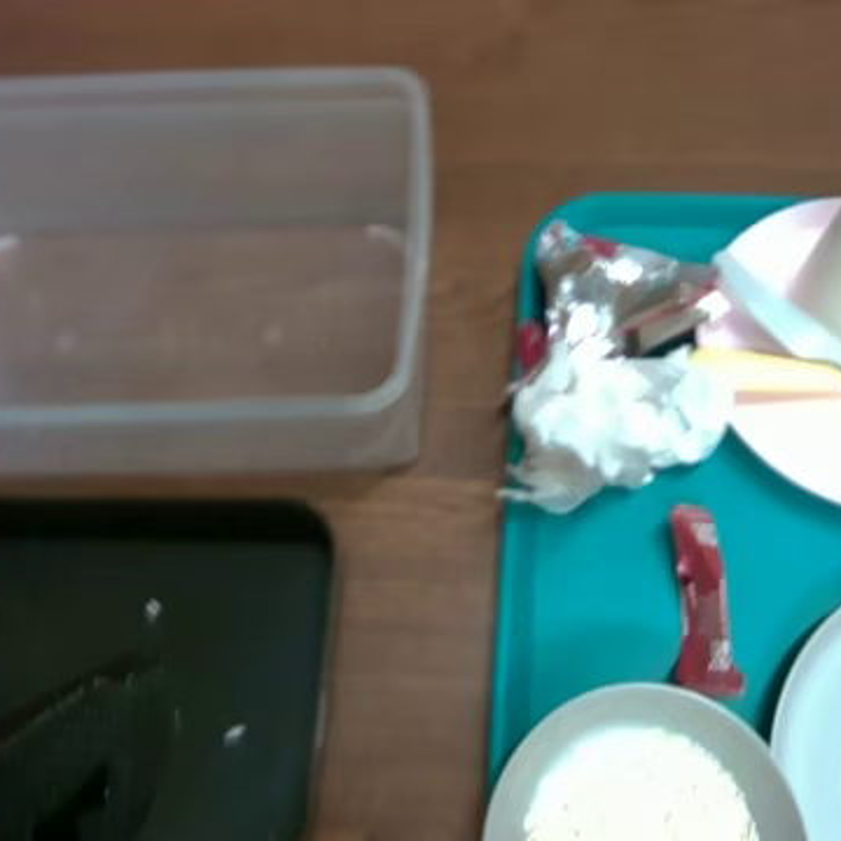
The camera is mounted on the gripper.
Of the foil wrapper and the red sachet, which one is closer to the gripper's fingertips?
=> the red sachet
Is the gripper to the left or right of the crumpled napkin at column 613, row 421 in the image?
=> left
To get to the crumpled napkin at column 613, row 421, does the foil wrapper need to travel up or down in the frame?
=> down
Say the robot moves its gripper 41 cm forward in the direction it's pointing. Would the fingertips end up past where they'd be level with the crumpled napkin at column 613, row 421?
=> yes
